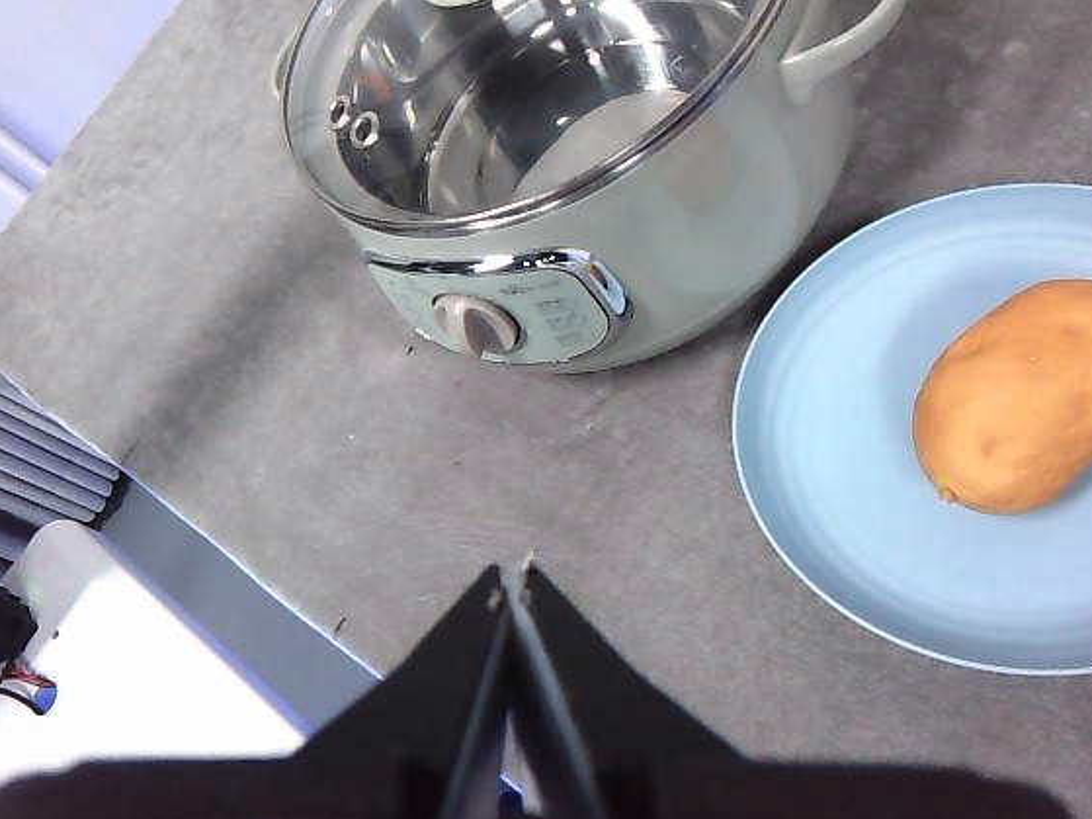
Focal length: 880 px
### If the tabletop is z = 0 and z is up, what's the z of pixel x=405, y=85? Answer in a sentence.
It's 10.4 centimetres up.

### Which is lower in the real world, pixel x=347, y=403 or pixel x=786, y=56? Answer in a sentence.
It's pixel x=347, y=403.

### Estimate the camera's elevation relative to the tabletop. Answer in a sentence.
It's 36.8 centimetres up.

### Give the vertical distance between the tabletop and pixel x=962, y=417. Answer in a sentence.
It's 5.2 centimetres up.

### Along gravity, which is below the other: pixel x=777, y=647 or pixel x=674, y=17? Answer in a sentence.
It's pixel x=777, y=647.

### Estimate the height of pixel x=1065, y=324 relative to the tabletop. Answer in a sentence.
Its height is 5.8 centimetres.

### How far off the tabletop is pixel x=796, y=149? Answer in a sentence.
It's 7.9 centimetres up.

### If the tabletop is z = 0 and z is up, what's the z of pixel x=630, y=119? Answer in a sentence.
It's 1.8 centimetres up.

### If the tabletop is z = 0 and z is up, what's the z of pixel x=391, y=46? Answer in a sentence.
It's 12.0 centimetres up.

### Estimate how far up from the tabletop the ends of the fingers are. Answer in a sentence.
The drop is 25.0 centimetres.

